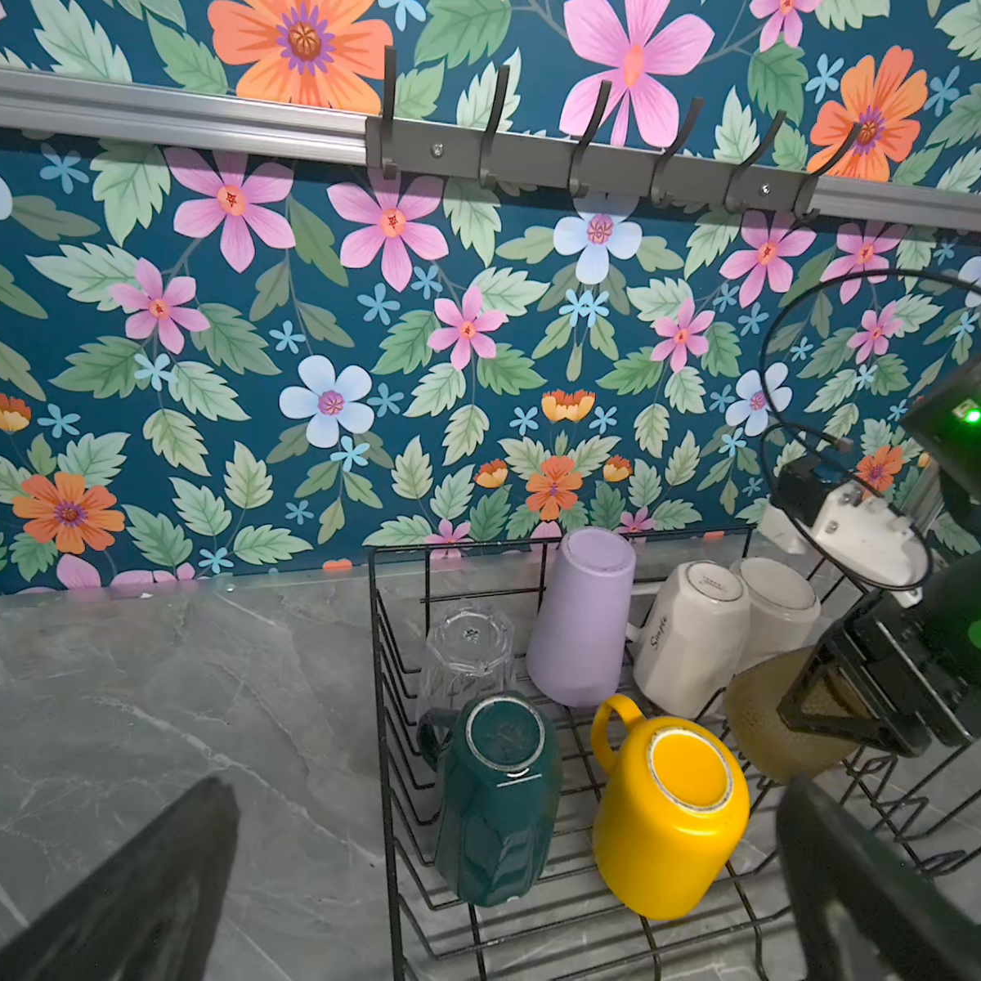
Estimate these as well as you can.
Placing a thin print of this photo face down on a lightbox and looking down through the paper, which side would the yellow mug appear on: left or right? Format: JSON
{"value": "left"}
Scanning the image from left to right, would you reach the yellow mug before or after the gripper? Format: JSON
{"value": "after"}
